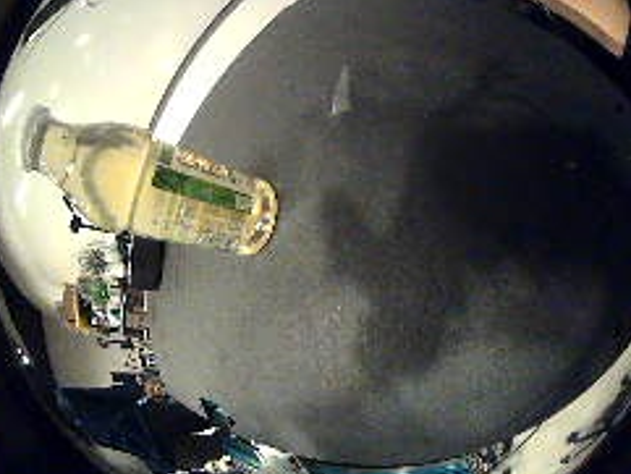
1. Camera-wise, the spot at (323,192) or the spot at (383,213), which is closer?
The spot at (383,213).
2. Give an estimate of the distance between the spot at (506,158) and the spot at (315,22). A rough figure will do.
40cm.
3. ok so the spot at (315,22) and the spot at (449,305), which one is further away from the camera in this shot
The spot at (315,22).
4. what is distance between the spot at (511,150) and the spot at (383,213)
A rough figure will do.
9cm.
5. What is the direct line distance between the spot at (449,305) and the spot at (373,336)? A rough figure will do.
5cm.
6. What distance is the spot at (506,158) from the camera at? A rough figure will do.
8cm.
